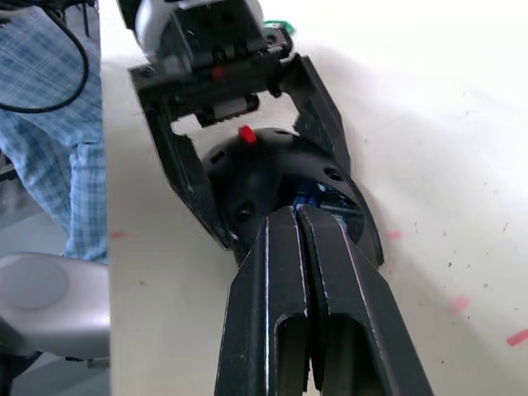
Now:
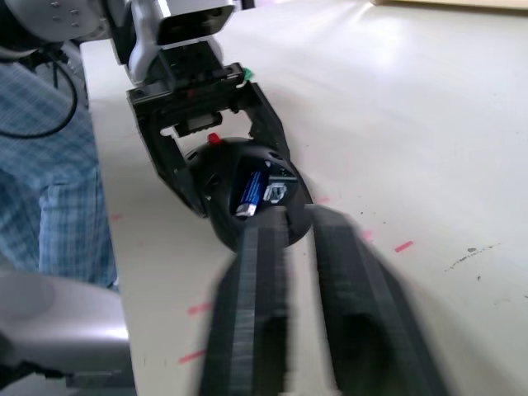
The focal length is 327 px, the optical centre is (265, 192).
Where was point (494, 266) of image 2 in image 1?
out of view
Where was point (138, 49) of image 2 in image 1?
[146, 7]
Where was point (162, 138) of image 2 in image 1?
[175, 138]
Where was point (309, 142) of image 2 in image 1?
[372, 138]
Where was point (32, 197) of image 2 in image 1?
[65, 152]
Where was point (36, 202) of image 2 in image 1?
[68, 159]
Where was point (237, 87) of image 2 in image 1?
[280, 61]
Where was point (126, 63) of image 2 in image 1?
[132, 25]
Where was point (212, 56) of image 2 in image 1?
[248, 17]
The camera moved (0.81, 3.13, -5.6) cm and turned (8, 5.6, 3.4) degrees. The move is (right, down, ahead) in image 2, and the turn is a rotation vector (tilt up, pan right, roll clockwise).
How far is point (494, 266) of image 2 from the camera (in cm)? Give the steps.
Same point in image 1: out of view, so can't triangulate
Depth ≈ 15.0 cm
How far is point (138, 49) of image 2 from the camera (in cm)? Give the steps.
Same point in image 1: (146, 7)
Lens distortion: small
With the camera's turn undone = (146, 7) rotated by (-8, -5.6, -3.4) degrees = (108, 65)
Parallax in x = 108 - 138 = -30 px
Pixels from centre = 108 - 265 = -157 px
Depth = (focal length * move right - pixels from centre * move ahead) / parallax = (327 * 0.81 - (-157) * (-5.6)) / (-30) = (264.87 - 879.2) / (-30) = -614.33 / (-30) = 20.5 cm
